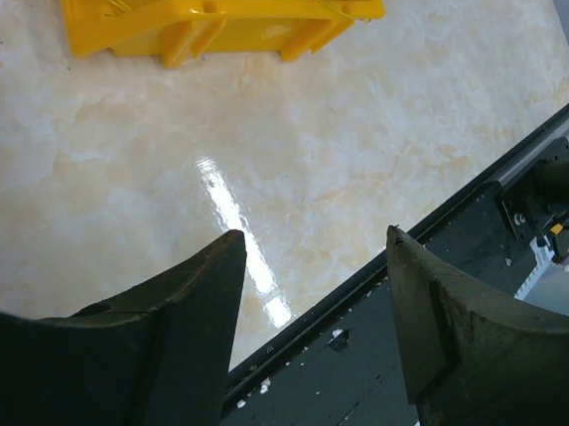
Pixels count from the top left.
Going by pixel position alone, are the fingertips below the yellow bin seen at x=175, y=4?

Yes.

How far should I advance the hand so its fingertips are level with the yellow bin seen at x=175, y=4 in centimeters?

9.6 cm.

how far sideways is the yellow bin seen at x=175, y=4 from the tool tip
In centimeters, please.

6.5 cm left.

